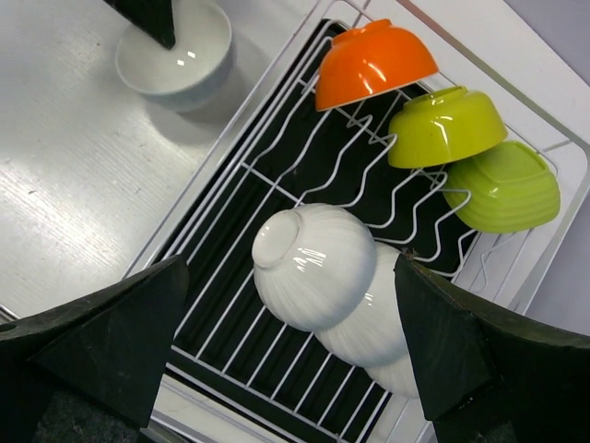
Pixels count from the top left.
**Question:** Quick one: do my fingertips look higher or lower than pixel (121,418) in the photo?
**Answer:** In the photo, the fingertips appear higher than pixel (121,418).

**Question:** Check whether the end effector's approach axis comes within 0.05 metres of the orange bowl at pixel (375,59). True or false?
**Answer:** False.

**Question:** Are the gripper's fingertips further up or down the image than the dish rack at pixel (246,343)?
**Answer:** In the image, the gripper's fingertips appear further up.

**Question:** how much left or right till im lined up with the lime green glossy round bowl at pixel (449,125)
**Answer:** Best guess: 0.132 metres to the right.

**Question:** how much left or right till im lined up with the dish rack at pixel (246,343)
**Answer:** Estimate: 0.052 metres to the left.

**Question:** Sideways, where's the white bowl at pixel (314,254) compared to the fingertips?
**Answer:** From here, 0.015 metres to the right.

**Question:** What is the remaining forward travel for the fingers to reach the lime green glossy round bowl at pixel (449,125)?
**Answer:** Around 0.184 metres to go.

